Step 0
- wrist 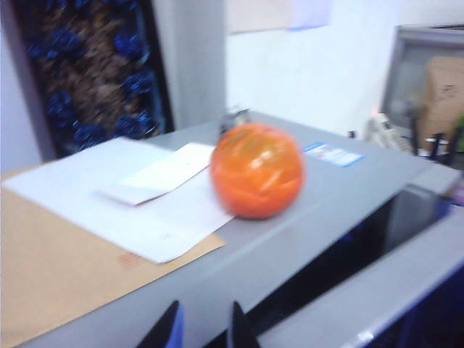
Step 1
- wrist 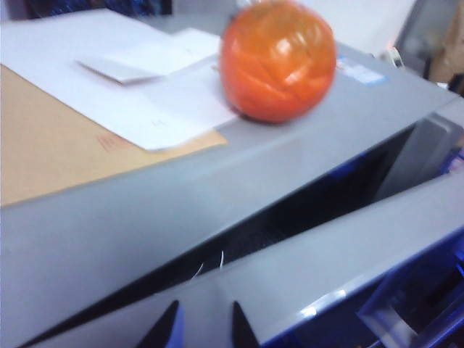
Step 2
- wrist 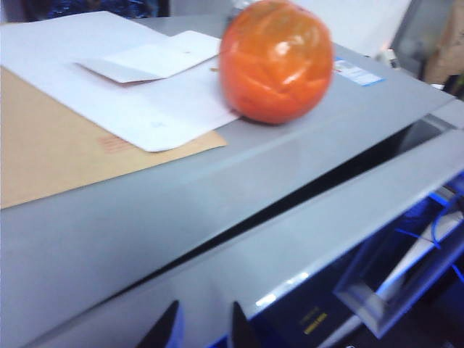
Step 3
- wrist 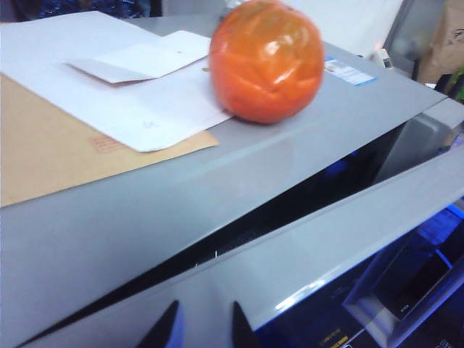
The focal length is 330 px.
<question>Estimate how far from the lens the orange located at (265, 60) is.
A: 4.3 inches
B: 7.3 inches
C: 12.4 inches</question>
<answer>B: 7.3 inches</answer>
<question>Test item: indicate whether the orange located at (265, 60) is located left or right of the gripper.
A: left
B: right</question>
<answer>B: right</answer>
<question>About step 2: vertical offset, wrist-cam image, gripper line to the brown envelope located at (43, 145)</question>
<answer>0.4 inches up</answer>
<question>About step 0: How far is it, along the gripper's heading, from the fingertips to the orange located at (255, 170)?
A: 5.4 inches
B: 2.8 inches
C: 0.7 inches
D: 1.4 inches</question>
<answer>A: 5.4 inches</answer>
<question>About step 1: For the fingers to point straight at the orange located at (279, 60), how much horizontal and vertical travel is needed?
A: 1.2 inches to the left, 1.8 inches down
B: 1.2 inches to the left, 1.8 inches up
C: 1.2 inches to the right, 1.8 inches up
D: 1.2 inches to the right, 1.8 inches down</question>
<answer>C: 1.2 inches to the right, 1.8 inches up</answer>
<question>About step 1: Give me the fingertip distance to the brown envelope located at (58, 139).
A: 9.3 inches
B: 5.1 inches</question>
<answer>B: 5.1 inches</answer>
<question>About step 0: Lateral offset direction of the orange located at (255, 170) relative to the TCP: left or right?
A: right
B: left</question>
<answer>A: right</answer>
